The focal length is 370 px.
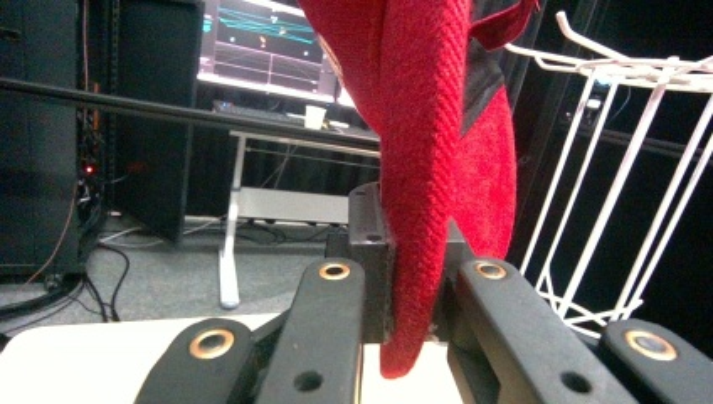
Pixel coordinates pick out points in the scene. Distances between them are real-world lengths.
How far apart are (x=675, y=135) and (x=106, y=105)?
1.568m

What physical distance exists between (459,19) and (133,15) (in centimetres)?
174.1

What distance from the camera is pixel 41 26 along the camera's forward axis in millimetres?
1021

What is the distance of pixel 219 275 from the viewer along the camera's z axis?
5.236ft

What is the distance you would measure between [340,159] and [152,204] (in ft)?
2.905

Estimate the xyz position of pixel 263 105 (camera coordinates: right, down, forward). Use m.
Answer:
(-0.400, -0.416, 1.560)

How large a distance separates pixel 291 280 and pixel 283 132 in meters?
0.838

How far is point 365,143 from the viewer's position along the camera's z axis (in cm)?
117.0

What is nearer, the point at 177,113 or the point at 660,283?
the point at 177,113

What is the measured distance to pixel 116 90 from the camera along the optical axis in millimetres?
1514

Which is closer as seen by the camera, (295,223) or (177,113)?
(177,113)

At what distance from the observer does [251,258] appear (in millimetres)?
1780

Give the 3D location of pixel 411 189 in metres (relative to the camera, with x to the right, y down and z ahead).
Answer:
(0.012, -0.003, 0.078)

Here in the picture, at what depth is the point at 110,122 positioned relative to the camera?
162.9 centimetres

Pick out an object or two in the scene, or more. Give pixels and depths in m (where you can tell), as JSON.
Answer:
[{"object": "wire rack", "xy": [626, 167]}, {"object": "red cap fabric", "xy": [421, 169], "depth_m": 0.075}, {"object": "monitor", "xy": [261, 44], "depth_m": 1.462}]

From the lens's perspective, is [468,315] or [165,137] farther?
[165,137]

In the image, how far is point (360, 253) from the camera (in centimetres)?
8.1

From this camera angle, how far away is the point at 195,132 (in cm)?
177.9
